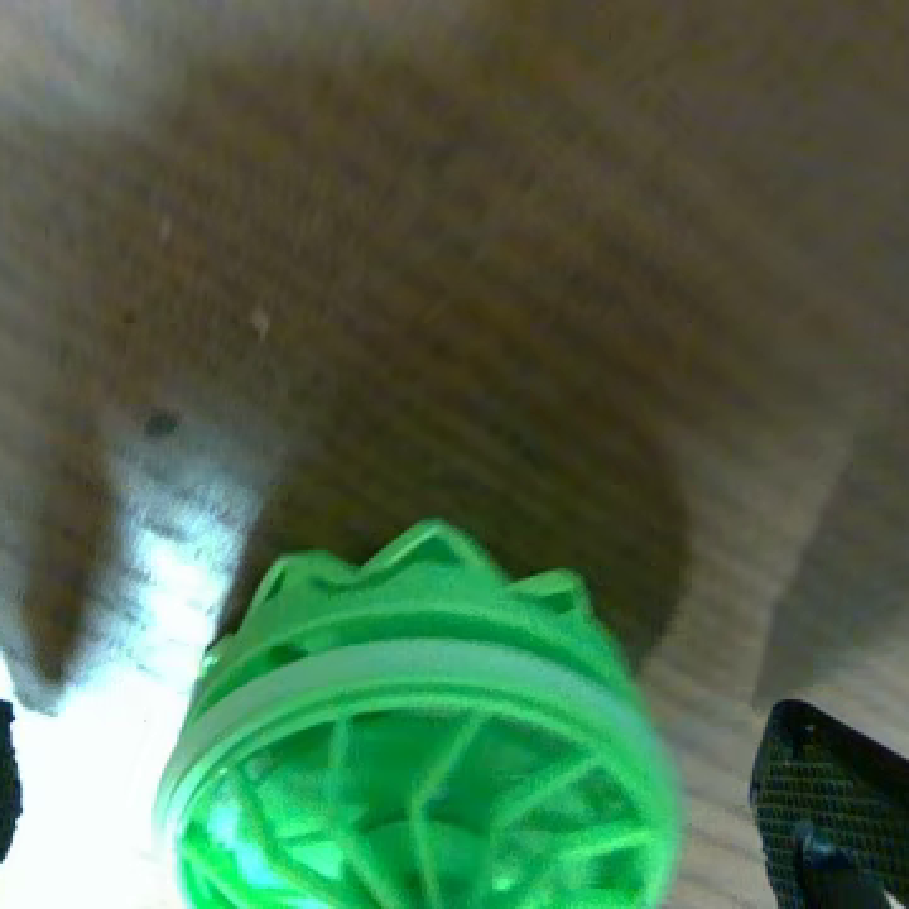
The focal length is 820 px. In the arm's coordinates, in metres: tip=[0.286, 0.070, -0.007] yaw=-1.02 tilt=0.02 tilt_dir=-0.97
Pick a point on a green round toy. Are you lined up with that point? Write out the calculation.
Green round toy: at (415, 766)
Spot straight below the gripper: (367, 697)
Offset right in the picture ≈ 0.004 m
Offset up in the picture ≈ 0.016 m (as if seen from straight overhead; perspective puts the point's pixel below the landing spot)
Picture right, in the arm's axes = (cos(yaw), sin(yaw)) = (cos(-1.02), sin(-1.02)) = (0.523, -0.852)
Picture up, in the arm's axes = (-sin(yaw), cos(yaw)) = (0.852, 0.523)
Move = offset right × picture right + offset up × picture up = 0.004 × (0.523, -0.852) + 0.016 × (0.852, 0.523) = (0.016, 0.005) m
Target = tip + move = (0.286, 0.070) + (0.016, 0.005) = (0.302, 0.075) m
Distance to move = √(0.016² + 0.005²) = 0.017 m
Lined up (within 0.02 m)? 0.017 < 0.02, so yes
